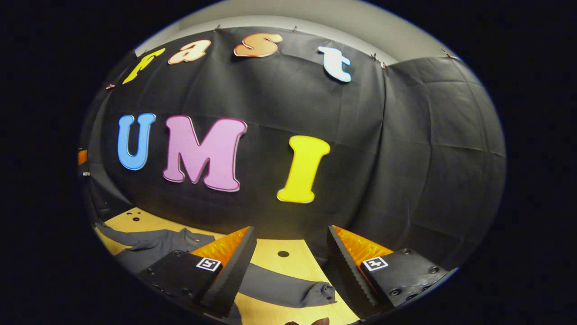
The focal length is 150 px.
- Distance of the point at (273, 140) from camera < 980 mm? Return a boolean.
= true
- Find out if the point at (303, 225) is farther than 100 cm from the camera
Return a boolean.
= false
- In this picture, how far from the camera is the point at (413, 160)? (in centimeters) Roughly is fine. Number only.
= 45
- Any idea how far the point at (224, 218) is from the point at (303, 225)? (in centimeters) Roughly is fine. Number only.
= 37
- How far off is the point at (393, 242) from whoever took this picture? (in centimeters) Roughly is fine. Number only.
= 40
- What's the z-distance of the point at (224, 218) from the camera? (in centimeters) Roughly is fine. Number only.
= 56
